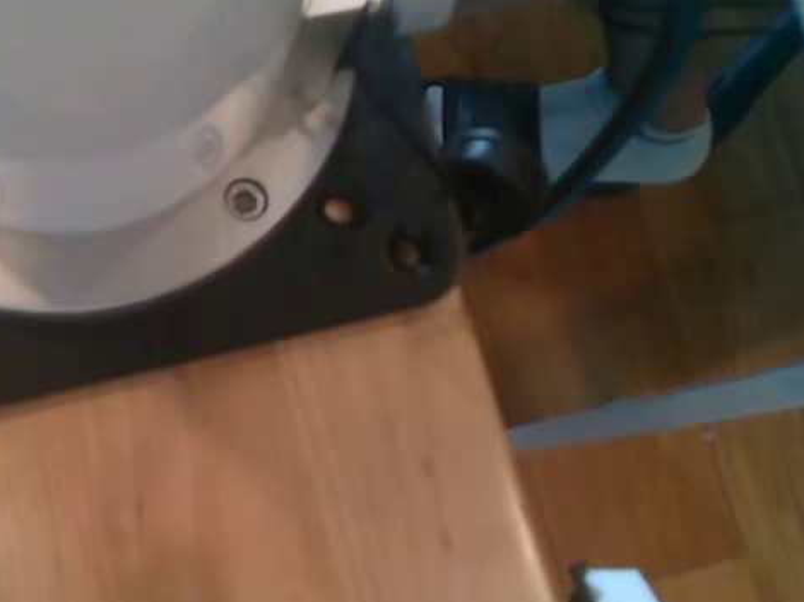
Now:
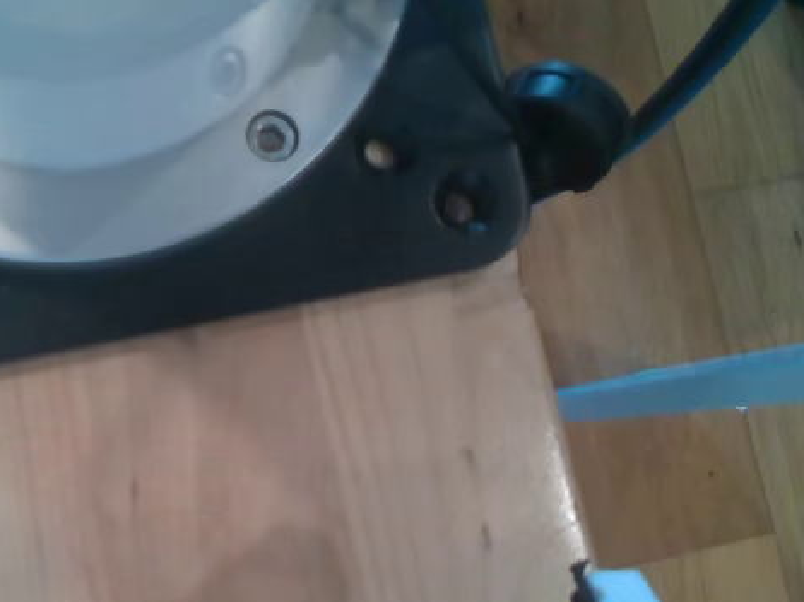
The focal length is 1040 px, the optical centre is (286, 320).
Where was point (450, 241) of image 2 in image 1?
[401, 282]
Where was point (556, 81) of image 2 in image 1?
[484, 145]
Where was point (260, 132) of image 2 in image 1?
[236, 196]
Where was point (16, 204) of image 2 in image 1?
[33, 265]
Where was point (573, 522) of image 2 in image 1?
[521, 524]
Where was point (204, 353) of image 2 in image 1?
[194, 387]
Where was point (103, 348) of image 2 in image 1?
[107, 386]
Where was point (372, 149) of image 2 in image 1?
[330, 207]
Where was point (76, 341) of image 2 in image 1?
[83, 380]
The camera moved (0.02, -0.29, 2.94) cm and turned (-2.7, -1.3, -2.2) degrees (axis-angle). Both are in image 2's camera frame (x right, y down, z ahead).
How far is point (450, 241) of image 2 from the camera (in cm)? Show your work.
Match in image 1: (401, 282)
Lens distortion: small
With the camera's turn undone = (401, 282) rotated by (2.7, 1.3, 2.2) degrees = (428, 238)
Disparity in x = 428 - 450 = -22 px
Pixels from centre = 428 - 286 = 142 px
Depth = (focal length * move right - pixels from centre * move ahead) / disparity = (1040 * 0.02 - 142 * 2.94) / (-22) = (20.8 - 417.48) / (-22) = -396.68 / (-22) = 18.0 cm
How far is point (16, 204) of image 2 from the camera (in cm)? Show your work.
Match in image 1: (33, 265)
Lens distortion: small
With the camera's turn undone = (33, 265) rotated by (2.7, 1.3, 2.2) degrees = (60, 207)
Disparity in x = 60 - 16 = 44 px
Pixels from centre = 60 - 286 = -226 px
Depth = (focal length * move right - pixels from centre * move ahead) / disparity = (1040 * 0.02 - (-226) * 2.94) / 44 = (20.8 - (-664.44)) / 44 = 685.24 / 44 = 15.6 cm
